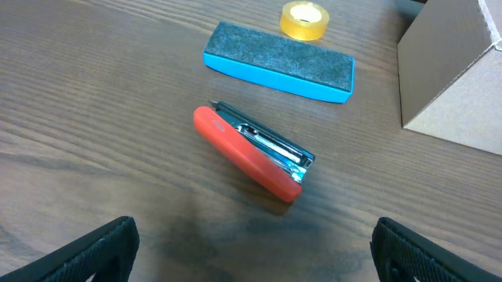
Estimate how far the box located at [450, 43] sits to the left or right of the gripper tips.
right: 163 mm
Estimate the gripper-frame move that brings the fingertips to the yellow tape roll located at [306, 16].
right: 64 mm; up: 73 mm; forward: 265 mm
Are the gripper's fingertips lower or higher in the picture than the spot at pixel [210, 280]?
higher
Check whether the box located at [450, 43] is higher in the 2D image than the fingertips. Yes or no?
yes
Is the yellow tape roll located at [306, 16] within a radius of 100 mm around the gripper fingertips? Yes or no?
no
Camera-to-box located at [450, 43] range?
207 mm
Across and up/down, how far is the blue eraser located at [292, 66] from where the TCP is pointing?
right: 37 mm; up: 30 mm
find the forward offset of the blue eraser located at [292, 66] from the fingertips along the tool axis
175 mm
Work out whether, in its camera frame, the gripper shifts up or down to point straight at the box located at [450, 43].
up
